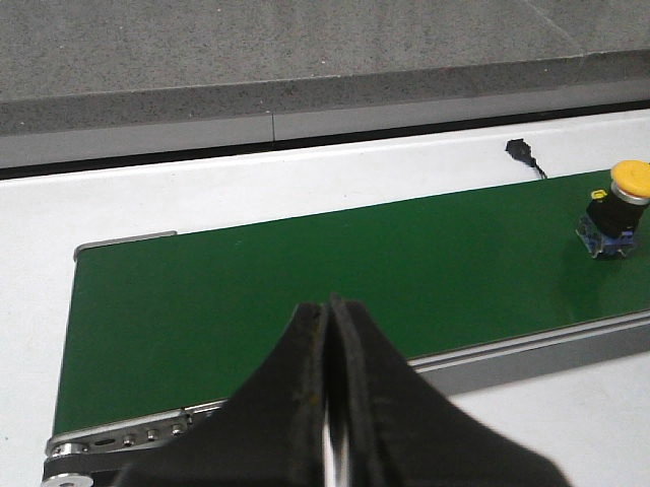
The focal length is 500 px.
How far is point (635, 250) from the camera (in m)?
0.404
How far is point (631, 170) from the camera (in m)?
0.367
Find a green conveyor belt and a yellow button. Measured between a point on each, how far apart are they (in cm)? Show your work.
Green conveyor belt: at (179, 315), depth: about 35.7 cm
Yellow button: at (631, 175), depth: about 36.4 cm
Gap across the image: about 34.1 cm
Depth gap = 36.4 - 35.7 = 0.7 cm
Straight-line distance = sqrt(gap across the image^2 + depth gap^2) = sqrt(34.1^2 + 0.7^2) = 34.1 cm
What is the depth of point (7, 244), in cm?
48.9
